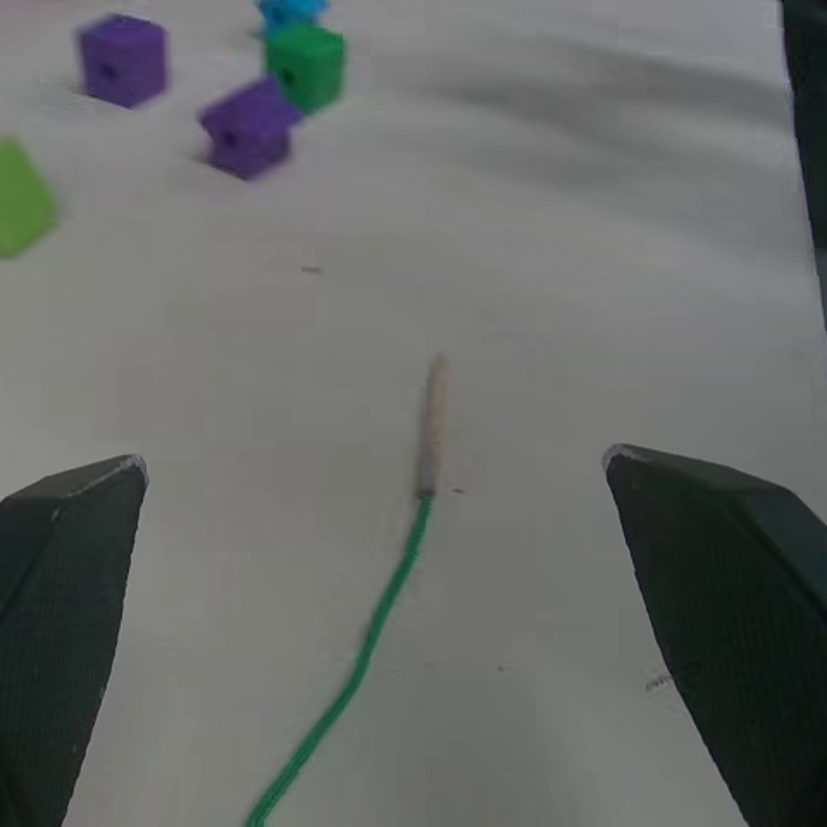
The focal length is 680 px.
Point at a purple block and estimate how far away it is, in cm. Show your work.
Location: (121, 47)
Edge pixels: (81, 61), (166, 61)
Size in pixels = 166 - 81 = 85 px
Actual size ~ 3.9 cm
Depth = focal length * actual size / size in pixels = 680 * 3.9 / 85 = 31.2 cm
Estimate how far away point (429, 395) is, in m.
0.197
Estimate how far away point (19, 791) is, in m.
0.062
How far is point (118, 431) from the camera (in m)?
0.179
